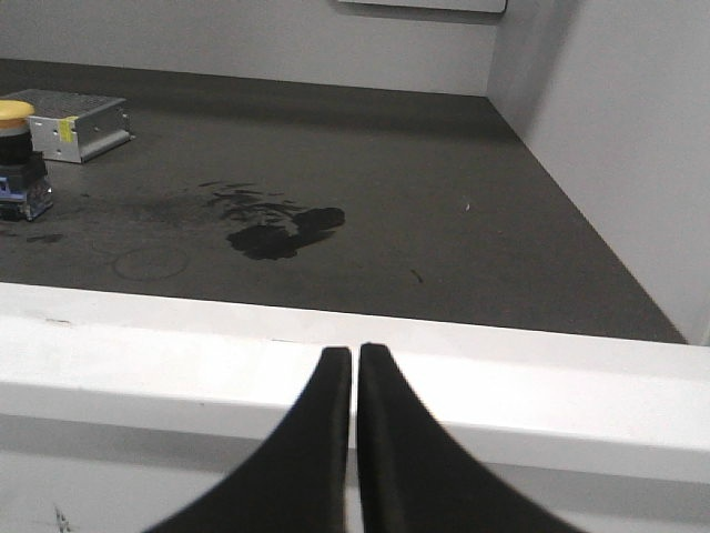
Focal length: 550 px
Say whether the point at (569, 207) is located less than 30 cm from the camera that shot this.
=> Nope
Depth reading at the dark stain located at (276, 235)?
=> Around 39.4 cm
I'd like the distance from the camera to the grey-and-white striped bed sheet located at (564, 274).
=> There isn't a grey-and-white striped bed sheet in this view.
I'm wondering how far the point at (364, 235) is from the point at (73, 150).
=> Around 28.5 cm
